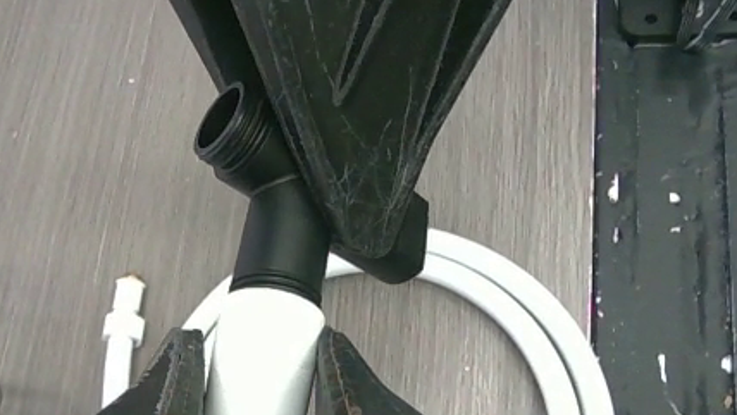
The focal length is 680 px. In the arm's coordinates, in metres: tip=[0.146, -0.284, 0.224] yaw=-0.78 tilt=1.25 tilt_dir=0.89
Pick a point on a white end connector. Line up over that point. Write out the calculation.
White end connector: pixel (262, 336)
Going straight down, the gripper lands at: (261, 344)
Error right in the image ≈ 0.006 m
Error up in the image ≈ -0.004 m
Image right, in the arm's axes = (cos(yaw), sin(yaw)) = (cos(-0.78), sin(-0.78)) = (0.711, -0.703)
Image up, in the arm's axes = (-sin(yaw), cos(yaw)) = (0.703, 0.711)
Move = error right × image right + error up × image up = 0.006 × (0.711, -0.703) + (-0.004) × (0.703, 0.711) = (0.001, -0.007) m
New position = tip + move = (0.146, -0.284) + (0.001, -0.007) = (0.147, -0.291) m
Length of the move = √(0.001² + (-0.007)²) = 0.007 m
Already lined up (within 0.02 m)? 0.007 < 0.02, so yes
